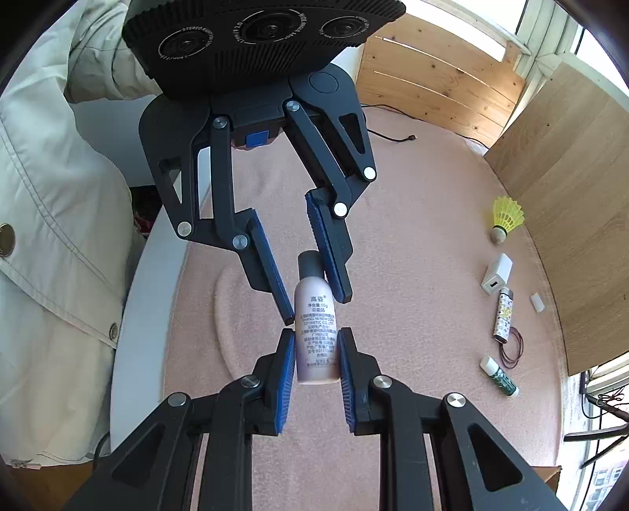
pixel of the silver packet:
not in this picture
